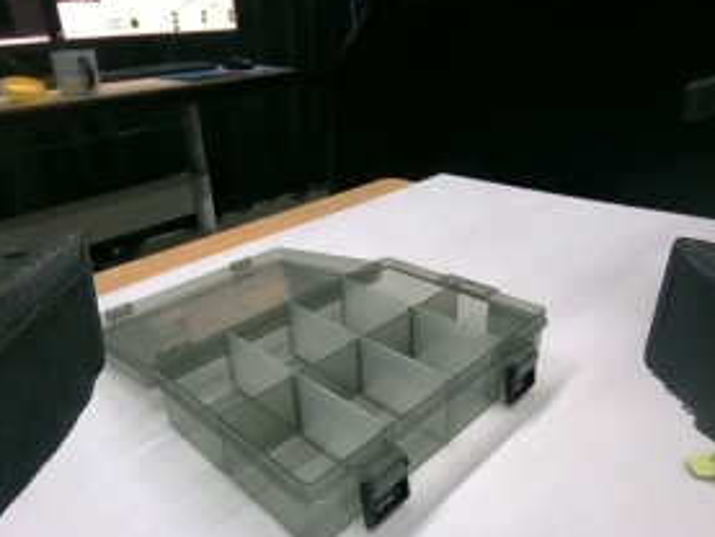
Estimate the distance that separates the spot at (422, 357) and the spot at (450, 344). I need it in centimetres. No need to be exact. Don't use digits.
three centimetres
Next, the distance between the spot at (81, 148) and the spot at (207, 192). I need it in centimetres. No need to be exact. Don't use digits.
fifty-one centimetres
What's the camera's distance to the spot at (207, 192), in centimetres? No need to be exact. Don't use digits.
two hundred twelve centimetres
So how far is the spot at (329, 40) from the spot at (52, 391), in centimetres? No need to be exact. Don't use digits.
three hundred thirty-six centimetres
